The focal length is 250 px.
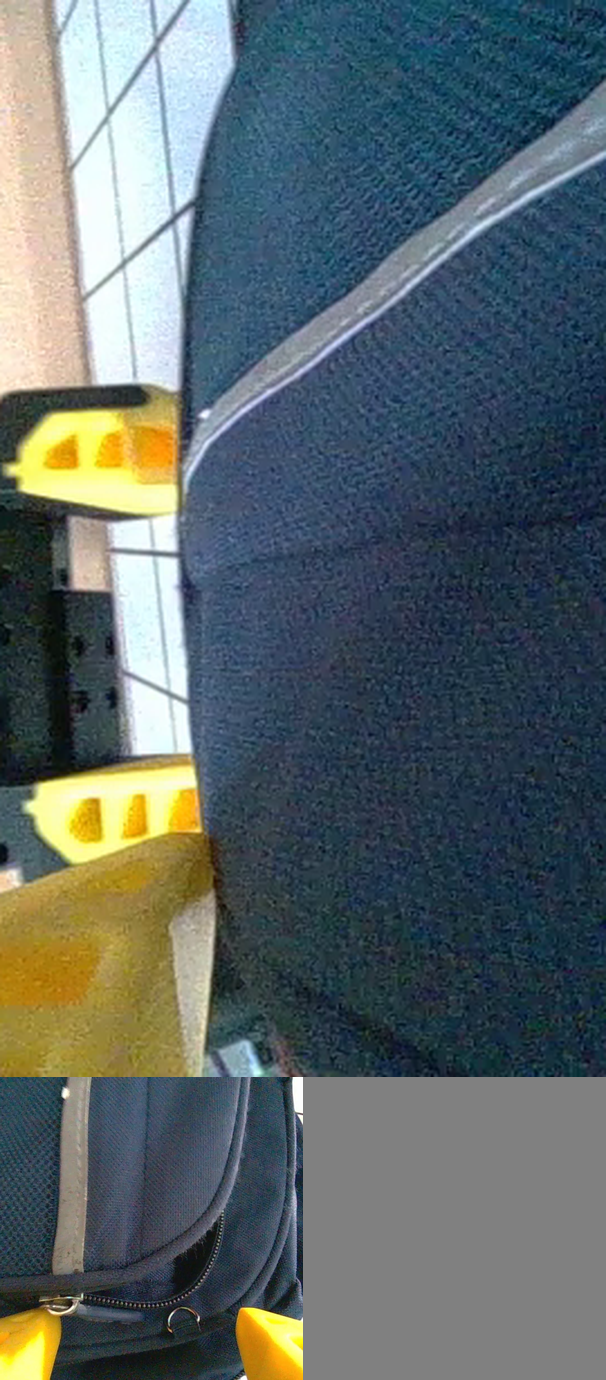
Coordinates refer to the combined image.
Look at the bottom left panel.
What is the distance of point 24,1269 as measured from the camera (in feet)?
0.238

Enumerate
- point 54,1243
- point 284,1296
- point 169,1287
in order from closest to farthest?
point 54,1243, point 169,1287, point 284,1296

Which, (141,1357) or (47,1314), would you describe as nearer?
(47,1314)

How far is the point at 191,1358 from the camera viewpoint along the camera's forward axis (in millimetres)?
118

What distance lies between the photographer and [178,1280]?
0.103 metres

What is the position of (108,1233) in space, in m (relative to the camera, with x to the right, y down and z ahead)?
(-0.014, 0.002, 0.080)

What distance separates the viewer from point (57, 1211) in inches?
3.01

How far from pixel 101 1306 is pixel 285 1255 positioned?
0.102 m

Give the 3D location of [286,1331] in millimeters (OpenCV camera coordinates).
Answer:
(40, 30, 74)

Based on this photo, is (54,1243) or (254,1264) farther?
(254,1264)

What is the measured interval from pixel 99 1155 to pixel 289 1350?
0.256ft

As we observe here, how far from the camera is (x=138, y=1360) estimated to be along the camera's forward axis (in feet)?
0.389

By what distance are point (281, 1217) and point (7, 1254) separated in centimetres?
11.9

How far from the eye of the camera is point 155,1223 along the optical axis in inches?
3.37

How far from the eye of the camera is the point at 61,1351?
0.296 ft

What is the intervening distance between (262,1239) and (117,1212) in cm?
7.4

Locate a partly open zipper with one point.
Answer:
[133,1303]

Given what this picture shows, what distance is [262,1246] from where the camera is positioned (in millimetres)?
118
